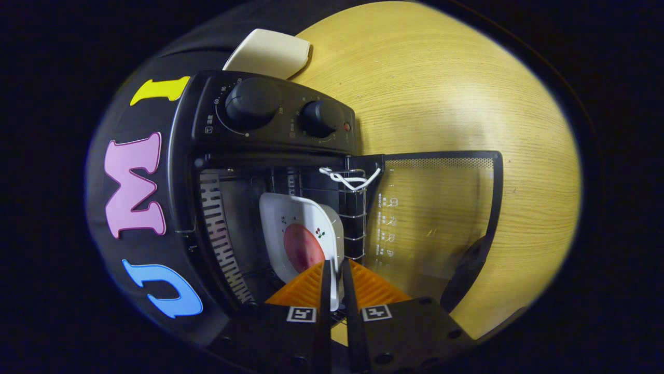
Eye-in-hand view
- camera-to-open toaster oven at (x=270, y=124) distance (metres): 0.087
- nearest pick (the spot at pixel (x=366, y=69), the spot at pixel (x=478, y=168)): spot at pixel (x=478, y=168)
- farther object (the wooden table at (x=441, y=93) | the spot at pixel (x=269, y=237)): spot at pixel (x=269, y=237)
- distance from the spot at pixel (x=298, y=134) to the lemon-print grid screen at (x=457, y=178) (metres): No lemon-print grid screen in view.
